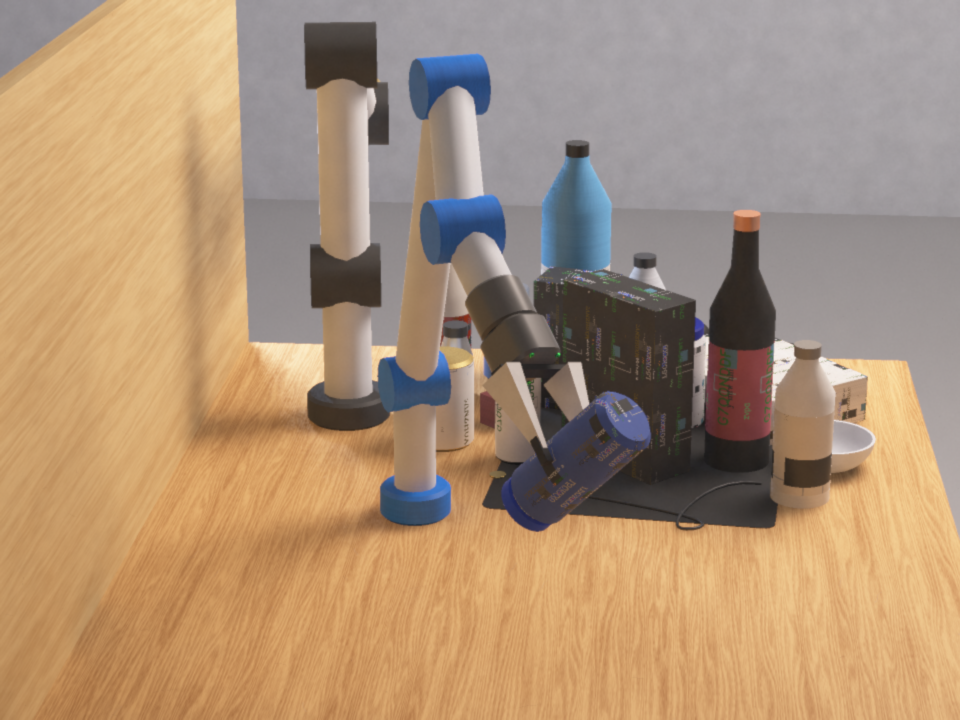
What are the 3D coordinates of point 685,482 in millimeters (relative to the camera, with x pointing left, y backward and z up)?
(-236, -2472, -140)

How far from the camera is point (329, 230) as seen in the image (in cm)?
257.1

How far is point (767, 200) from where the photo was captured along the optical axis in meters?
6.066

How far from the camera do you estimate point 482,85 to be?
209.8 centimetres

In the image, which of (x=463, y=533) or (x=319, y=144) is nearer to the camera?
(x=463, y=533)

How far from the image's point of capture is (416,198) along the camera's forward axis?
2.185 metres

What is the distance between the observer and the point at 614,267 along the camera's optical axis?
5583 mm

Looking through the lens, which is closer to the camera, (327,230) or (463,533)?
(463,533)

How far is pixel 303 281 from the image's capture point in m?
5.472

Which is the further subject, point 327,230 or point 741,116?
point 741,116

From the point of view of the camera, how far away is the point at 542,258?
274.2cm

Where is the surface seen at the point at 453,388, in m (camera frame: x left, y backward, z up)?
(0.031, -2.533, -0.033)

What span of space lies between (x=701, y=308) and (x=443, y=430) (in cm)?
278.7

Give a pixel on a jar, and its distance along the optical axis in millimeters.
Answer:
(577, 461), 1881 millimeters

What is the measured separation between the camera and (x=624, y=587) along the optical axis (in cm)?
221.5

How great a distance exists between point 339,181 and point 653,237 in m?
3.351

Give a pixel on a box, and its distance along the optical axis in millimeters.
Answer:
(636, 359), 2435 millimeters

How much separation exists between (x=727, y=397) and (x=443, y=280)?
0.416 m

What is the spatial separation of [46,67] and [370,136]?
0.776 m
